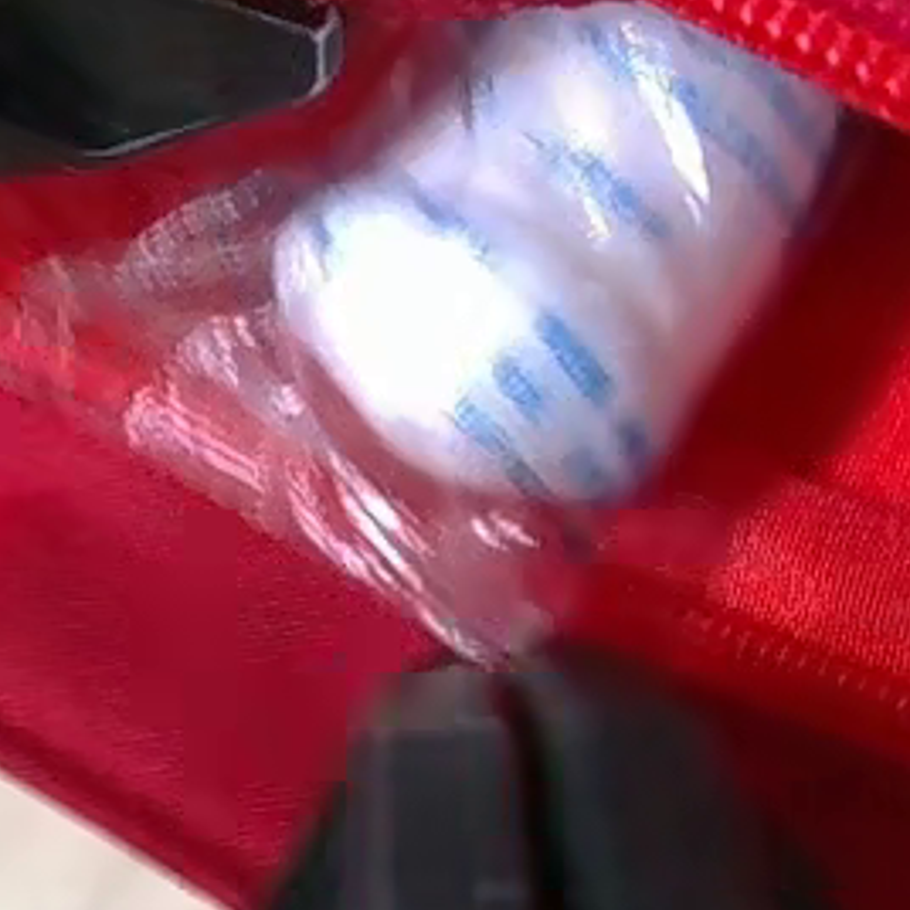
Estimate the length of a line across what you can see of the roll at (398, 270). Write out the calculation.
True size ≈ 4.4 cm
Edge pixels: (251, 517), (556, 7)
Size in the image = √((556 - 251)² + (517 - 7)²) = 594 px
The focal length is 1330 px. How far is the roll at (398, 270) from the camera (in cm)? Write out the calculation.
Depth = focal length · true size / size in the image = 1330 · 4.4 / 594 = 9.9 cm
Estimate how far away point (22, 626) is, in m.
0.116
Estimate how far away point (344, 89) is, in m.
0.107
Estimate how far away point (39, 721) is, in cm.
11.4
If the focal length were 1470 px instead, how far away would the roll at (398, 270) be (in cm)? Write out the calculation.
Depth = focal length · true size / size in the image = 1470 · 4.4 / 594 = 10.9 cm
